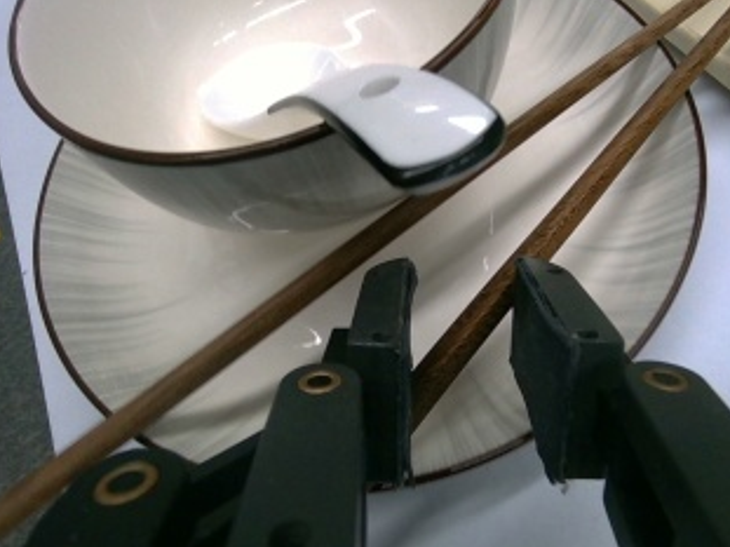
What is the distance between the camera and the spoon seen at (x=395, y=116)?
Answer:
6.8 cm
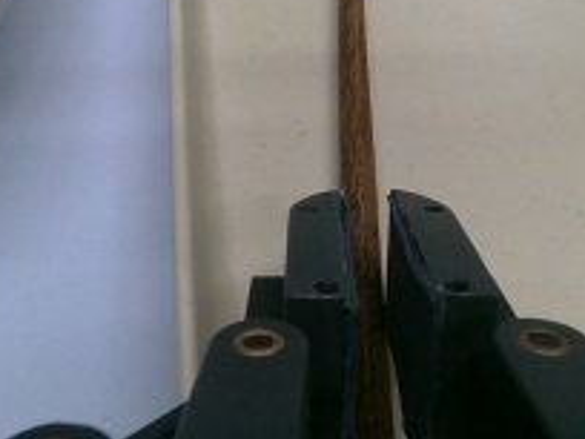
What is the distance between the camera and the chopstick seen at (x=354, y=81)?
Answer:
13.7 cm
